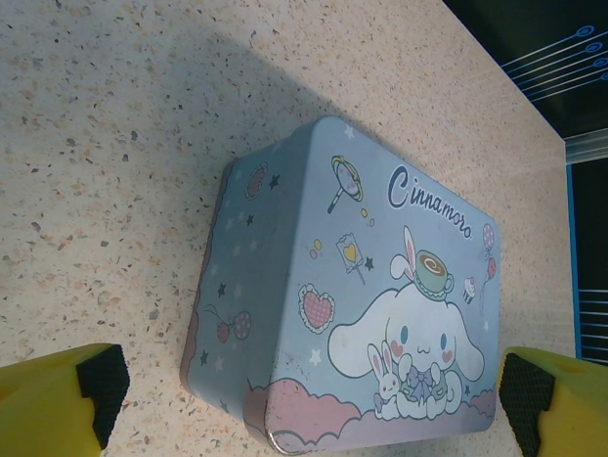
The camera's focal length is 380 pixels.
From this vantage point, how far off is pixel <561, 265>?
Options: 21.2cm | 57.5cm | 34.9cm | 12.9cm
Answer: 57.5cm
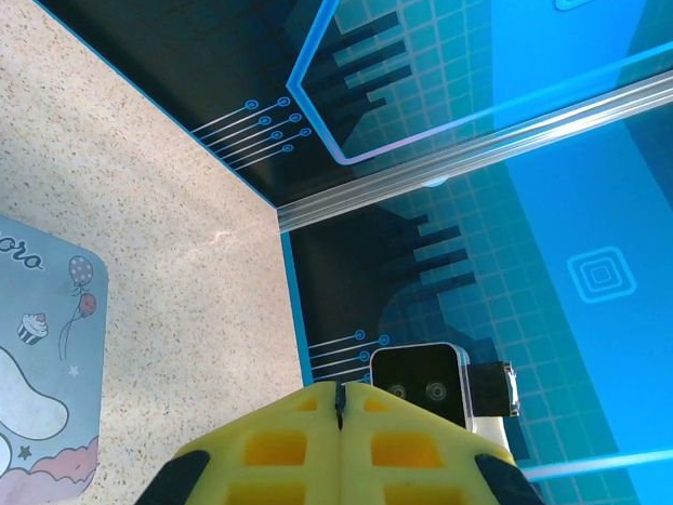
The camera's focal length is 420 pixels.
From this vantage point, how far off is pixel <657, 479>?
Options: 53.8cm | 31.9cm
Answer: 53.8cm
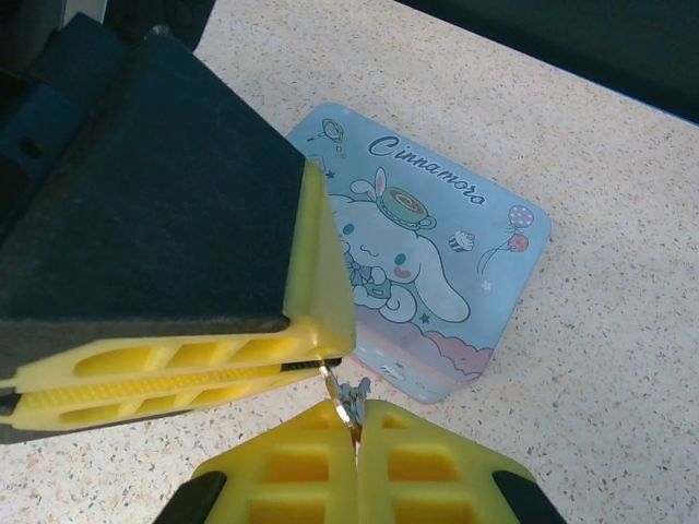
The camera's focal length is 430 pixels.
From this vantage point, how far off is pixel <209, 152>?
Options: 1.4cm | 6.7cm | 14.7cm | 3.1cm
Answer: 6.7cm
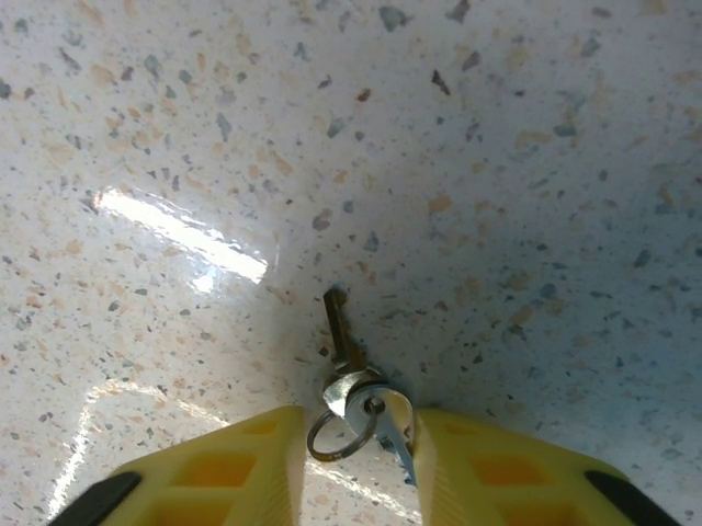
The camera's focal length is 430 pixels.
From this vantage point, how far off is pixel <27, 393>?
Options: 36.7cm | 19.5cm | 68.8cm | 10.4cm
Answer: 10.4cm
